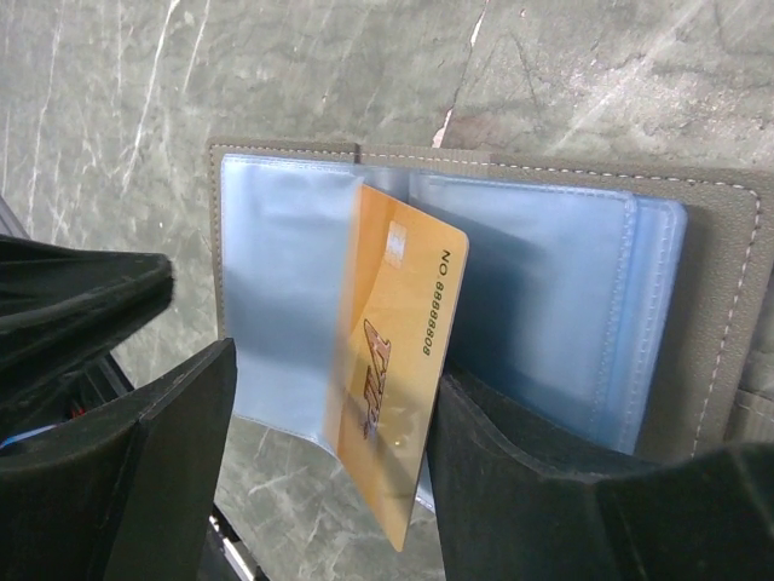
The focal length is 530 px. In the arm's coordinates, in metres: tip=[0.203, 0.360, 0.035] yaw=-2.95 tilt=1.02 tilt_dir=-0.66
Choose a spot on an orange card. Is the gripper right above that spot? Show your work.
Orange card: at (409, 251)
Going straight down, the gripper lands at: (340, 350)
Gap right in the picture: about 0.030 m
Gap up in the picture: about 0.031 m
Picture right, in the arm's axes = (cos(yaw), sin(yaw)) = (cos(-2.95), sin(-2.95)) = (-0.982, -0.190)
Picture up, in the arm's axes = (-sin(yaw), cos(yaw)) = (0.190, -0.982)
Move = gap right * picture right + gap up * picture up = 0.030 * (-0.982, -0.190) + 0.031 * (0.190, -0.982) = (-0.024, -0.036) m
New position = tip + move = (0.203, 0.360) + (-0.024, -0.036) = (0.179, 0.324) m
Length of the move = sqrt((-0.024)^2 + (-0.036)^2) = 0.043 m
Lined up (within 0.02 m)? 0.043 >= 0.02, so no
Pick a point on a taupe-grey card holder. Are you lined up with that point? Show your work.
Taupe-grey card holder: at (733, 200)
Going straight down, the gripper lands at: (340, 350)
Gap right in the picture: about 0.086 m
Gap up in the picture: about 0.043 m
Picture right, in the arm's axes = (cos(yaw), sin(yaw)) = (cos(-2.95), sin(-2.95)) = (-0.982, -0.190)
Picture up, in the arm's axes = (-sin(yaw), cos(yaw)) = (0.190, -0.982)
Move = gap right * picture right + gap up * picture up = 0.086 * (-0.982, -0.190) + 0.043 * (0.190, -0.982) = (-0.076, -0.059) m
New position = tip + move = (0.203, 0.360) + (-0.076, -0.059) = (0.127, 0.301) m
Length of the move = sqrt((-0.076)^2 + (-0.059)^2) = 0.096 m
Lined up (within 0.02 m)? 0.096 >= 0.02, so no
